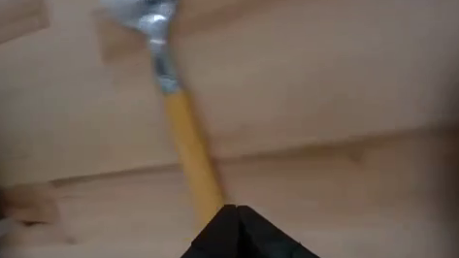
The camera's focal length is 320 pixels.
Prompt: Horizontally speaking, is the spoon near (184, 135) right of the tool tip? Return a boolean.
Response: false

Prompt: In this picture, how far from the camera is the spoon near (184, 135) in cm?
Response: 16.5

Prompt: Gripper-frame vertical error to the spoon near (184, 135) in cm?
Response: up: 1.4

